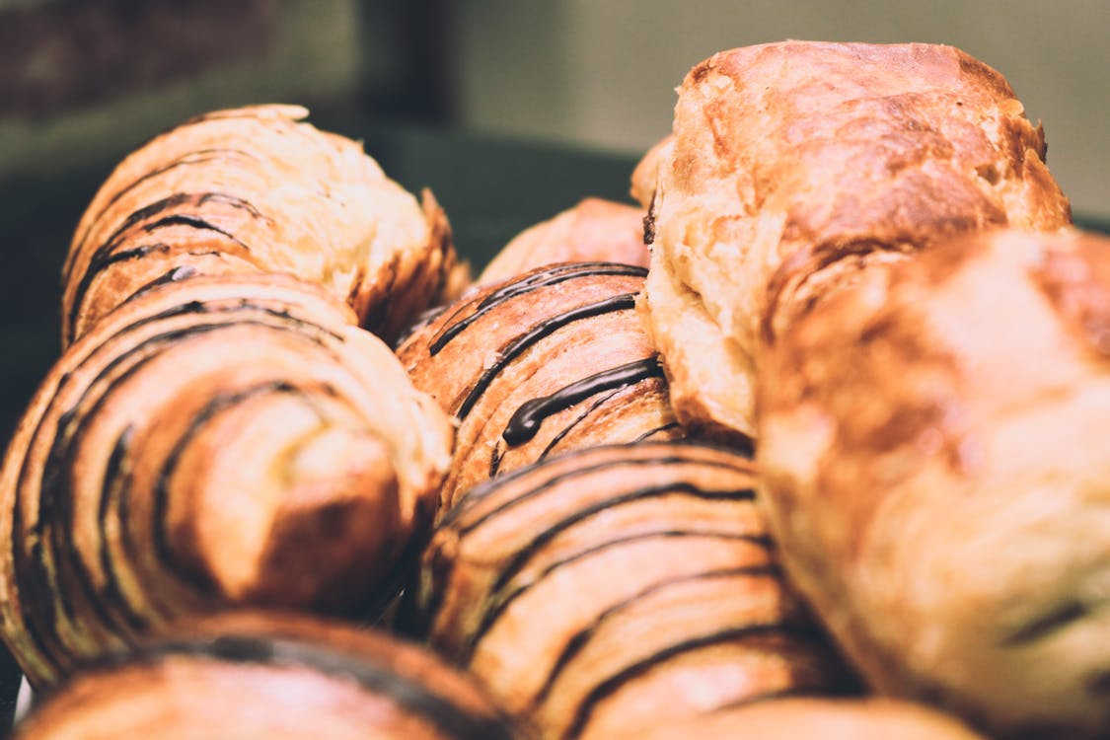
Looking at this photo, what's the depth of the baked pastry @ (819, 194)?
approximately 11.2 in
